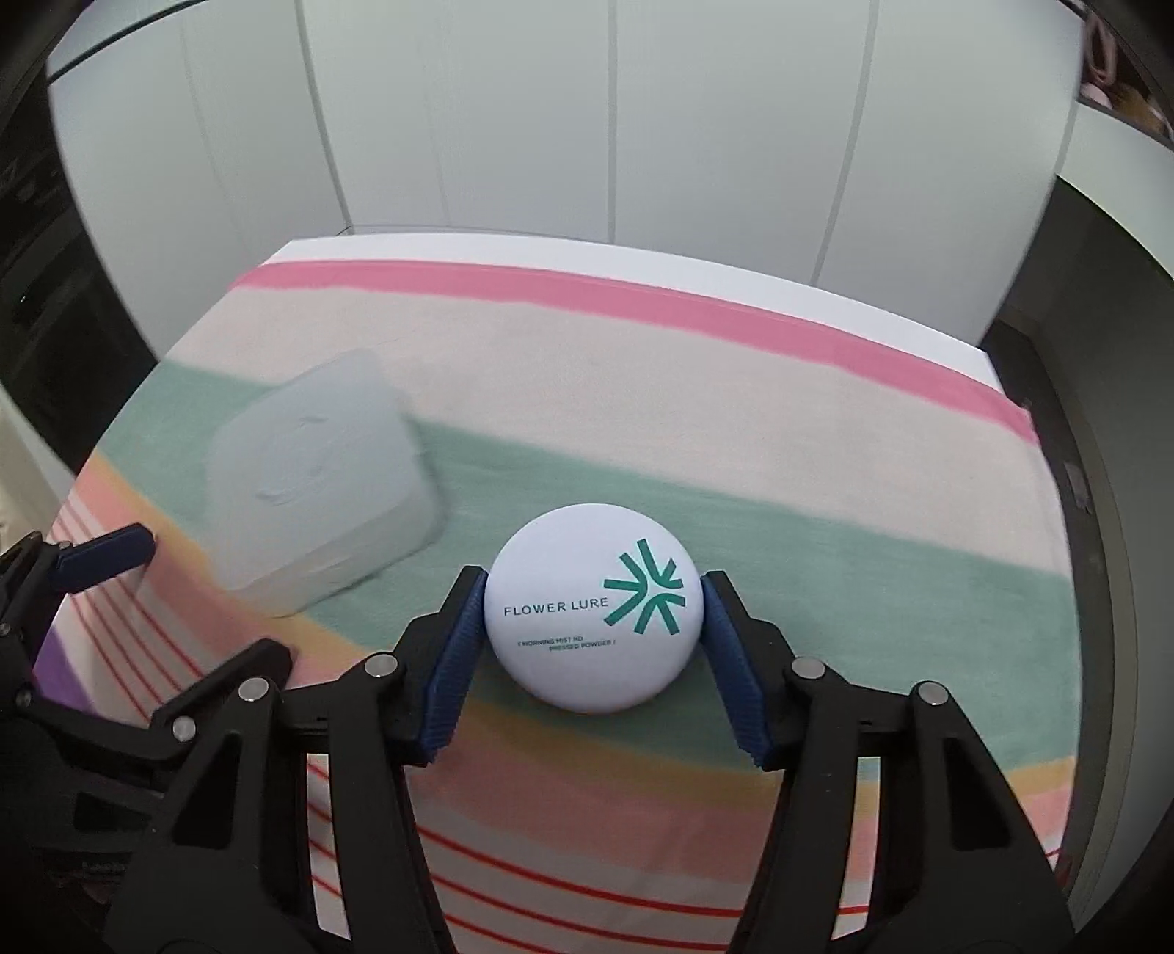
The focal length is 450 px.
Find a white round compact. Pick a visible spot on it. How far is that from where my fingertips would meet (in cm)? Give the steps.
Where the fingertips would meet: at (591, 588), depth ≈ 12.9 cm
White round compact: at (588, 624), depth ≈ 10.1 cm
Ahead = object depth - fingertip depth = 10.1 - 12.9 = -2.8 cm
Right of the fingertips ≈ -0.1 cm
Down from the fingertips ≈ 0.1 cm
Distance = sqrt(ahead^2 + right^2 + down^2) = sqrt((-2.8)^2 + (-0.1)^2 + 0.1^2) = 2.8 cm
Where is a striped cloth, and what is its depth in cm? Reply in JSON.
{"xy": [808, 412], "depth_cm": 16.7}
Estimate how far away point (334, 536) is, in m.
0.111
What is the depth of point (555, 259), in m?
0.235
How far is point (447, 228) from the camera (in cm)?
109.0
